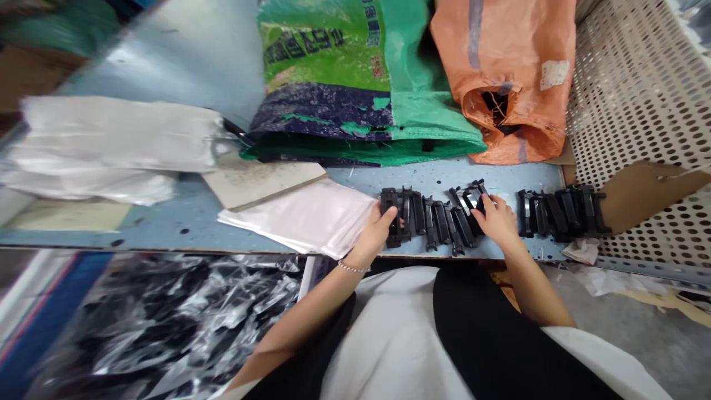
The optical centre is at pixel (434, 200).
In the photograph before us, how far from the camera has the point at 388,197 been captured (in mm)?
355

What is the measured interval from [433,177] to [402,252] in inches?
10.02

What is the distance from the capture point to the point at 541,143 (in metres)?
0.57

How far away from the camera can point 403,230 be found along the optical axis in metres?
0.39

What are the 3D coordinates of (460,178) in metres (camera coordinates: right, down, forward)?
(0.071, -0.079, 0.481)

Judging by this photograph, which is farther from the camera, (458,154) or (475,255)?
(458,154)

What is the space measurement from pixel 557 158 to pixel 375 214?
58.8cm

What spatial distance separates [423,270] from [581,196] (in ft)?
1.57

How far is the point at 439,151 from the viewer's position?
0.49 meters

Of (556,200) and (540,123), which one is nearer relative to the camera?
(556,200)

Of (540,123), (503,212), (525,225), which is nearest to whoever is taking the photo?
(503,212)

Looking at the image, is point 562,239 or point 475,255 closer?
point 475,255

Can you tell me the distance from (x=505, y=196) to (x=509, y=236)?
179 millimetres

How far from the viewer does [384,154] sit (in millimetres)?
452

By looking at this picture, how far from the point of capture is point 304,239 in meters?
0.36

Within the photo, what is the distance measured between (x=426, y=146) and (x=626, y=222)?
0.54 m

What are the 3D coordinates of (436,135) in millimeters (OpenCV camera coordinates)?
(5, -191, 389)

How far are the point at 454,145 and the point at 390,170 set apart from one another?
0.689ft

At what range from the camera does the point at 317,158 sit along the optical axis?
0.39 meters

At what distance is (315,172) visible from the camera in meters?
0.39

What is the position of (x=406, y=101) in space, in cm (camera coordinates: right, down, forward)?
(-5.5, -25.9, 34.7)

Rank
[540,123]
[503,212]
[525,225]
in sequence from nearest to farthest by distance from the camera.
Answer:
[503,212] → [525,225] → [540,123]

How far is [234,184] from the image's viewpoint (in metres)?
0.35
